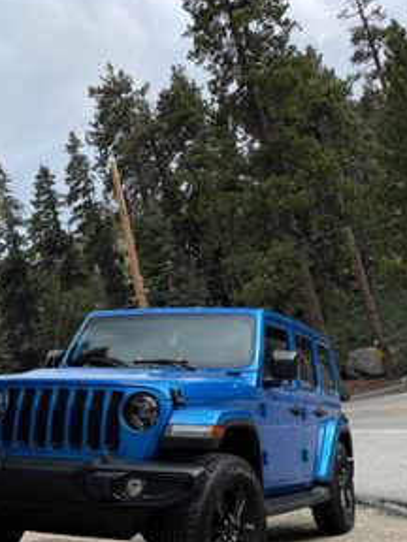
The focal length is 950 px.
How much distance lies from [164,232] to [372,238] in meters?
21.9

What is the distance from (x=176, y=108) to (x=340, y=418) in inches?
2000

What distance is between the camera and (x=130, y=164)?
2734 inches

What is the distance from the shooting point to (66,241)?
71.6m

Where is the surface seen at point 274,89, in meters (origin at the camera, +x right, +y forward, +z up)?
(2.93, 39.55, 7.59)

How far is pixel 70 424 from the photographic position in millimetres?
5717

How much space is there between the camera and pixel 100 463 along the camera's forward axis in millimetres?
5453

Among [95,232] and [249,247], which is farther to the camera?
[95,232]

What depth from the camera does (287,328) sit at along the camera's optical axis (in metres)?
7.80

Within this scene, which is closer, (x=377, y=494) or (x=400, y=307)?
(x=377, y=494)

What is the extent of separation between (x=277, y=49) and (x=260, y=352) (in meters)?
35.6

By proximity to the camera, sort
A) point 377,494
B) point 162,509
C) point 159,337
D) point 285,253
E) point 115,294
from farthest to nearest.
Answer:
point 115,294 > point 285,253 > point 377,494 > point 159,337 > point 162,509

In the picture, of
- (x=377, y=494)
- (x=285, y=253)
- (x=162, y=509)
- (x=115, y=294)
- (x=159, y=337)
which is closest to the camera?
(x=162, y=509)

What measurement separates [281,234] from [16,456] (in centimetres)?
3580

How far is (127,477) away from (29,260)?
65214mm

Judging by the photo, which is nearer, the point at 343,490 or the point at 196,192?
the point at 343,490

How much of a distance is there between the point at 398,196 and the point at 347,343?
21.0m

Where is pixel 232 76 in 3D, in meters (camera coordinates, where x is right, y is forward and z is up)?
(1.26, 41.13, 8.49)

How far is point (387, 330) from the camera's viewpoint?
180 feet

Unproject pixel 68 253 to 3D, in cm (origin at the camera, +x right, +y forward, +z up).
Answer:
(-1018, 7108, 136)

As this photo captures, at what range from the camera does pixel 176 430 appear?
220 inches

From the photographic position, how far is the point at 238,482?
19.0 ft

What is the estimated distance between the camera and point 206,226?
54336mm
